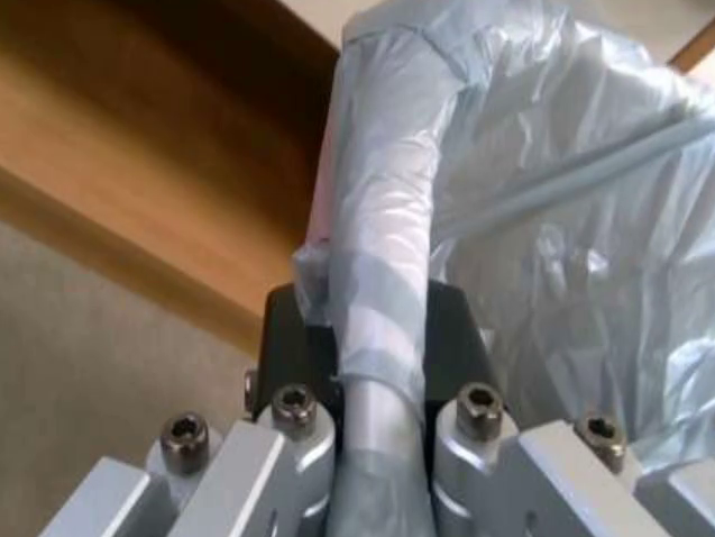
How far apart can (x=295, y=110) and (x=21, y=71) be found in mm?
289

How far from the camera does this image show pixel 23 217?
0.42 metres

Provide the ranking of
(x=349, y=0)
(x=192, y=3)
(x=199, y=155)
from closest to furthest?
(x=349, y=0)
(x=199, y=155)
(x=192, y=3)

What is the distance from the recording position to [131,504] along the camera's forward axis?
0.08 m

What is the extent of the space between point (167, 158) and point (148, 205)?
0.155ft

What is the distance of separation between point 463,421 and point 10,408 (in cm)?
39.8

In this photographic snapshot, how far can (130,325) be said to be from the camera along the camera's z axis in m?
0.47

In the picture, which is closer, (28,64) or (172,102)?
(28,64)

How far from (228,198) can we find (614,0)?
335 mm

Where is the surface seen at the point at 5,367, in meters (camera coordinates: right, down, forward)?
(-0.266, 0.056, 0.387)

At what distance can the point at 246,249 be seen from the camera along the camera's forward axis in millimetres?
498

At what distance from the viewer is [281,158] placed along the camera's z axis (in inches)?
22.72

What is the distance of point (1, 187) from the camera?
0.40m

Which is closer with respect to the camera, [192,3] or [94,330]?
[94,330]

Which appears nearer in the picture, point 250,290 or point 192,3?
point 250,290

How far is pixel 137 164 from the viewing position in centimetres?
45.4

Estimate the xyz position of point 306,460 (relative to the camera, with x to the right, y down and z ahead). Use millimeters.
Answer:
(-9, 24, 93)

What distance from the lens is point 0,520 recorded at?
34.9cm

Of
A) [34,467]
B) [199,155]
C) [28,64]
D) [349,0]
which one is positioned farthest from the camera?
[199,155]

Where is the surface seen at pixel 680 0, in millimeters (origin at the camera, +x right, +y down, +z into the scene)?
(168, -105, 301)

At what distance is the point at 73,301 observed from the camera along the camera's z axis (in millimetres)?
440

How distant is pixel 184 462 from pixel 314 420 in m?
0.02

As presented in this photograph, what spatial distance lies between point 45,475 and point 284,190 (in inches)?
11.61
